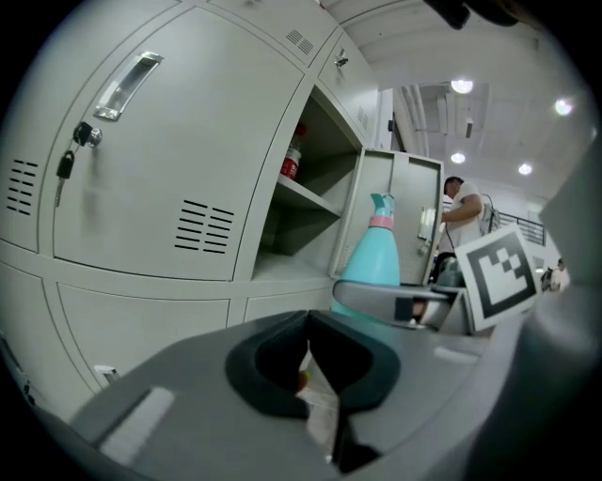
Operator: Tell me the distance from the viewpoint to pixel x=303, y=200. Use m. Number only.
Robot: 0.384
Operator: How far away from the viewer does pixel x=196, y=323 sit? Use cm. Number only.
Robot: 16.5
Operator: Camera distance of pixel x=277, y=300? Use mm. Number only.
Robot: 266
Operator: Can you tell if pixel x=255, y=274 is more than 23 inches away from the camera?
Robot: Nope
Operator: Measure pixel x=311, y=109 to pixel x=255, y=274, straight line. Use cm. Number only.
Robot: 42.9
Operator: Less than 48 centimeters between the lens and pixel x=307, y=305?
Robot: Yep
